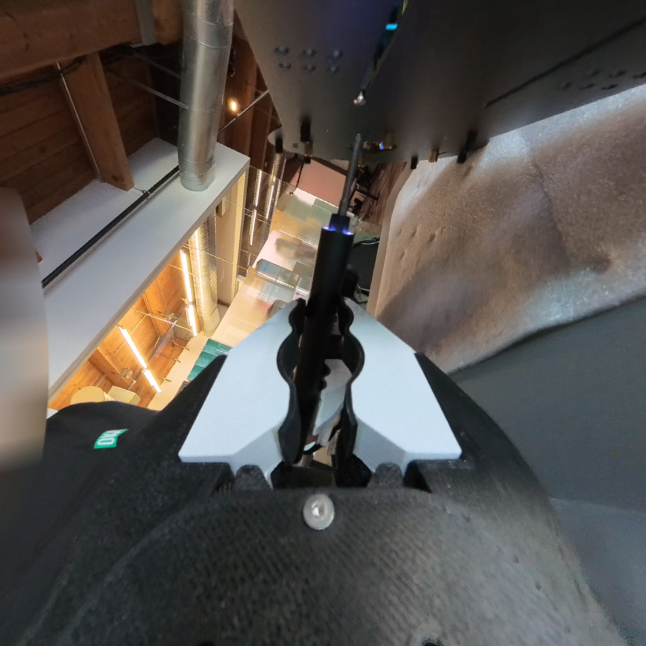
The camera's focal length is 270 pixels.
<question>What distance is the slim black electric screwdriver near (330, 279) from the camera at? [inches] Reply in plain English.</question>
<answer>The estimated depth of the slim black electric screwdriver near (330, 279) from the camera is 5.1 inches.</answer>
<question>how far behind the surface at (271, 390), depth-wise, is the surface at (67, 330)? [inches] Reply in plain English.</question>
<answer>The camera's distance to the surface at (67, 330) is greater than its distance to the surface at (271, 390) by 76.6 inches.</answer>
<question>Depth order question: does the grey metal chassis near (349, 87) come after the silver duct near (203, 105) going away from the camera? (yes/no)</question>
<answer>No</answer>
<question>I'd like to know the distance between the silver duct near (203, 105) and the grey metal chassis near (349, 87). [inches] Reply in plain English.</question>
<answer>The straight-line distance between the silver duct near (203, 105) and the grey metal chassis near (349, 87) is 125.6 inches.</answer>
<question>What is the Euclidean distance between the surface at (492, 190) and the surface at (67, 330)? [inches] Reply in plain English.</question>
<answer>The straight-line distance between the surface at (492, 190) and the surface at (67, 330) is 108.1 inches.</answer>
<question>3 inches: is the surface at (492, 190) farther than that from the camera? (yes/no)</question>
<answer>Yes</answer>
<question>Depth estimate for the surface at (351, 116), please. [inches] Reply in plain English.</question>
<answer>The scene depth at the surface at (351, 116) is 5.3 inches.</answer>
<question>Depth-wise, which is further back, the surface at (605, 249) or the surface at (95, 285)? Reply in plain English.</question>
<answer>Comparing how far the surface at (605, 249) and the surface at (95, 285) are from the camera, the farther is the surface at (95, 285).</answer>
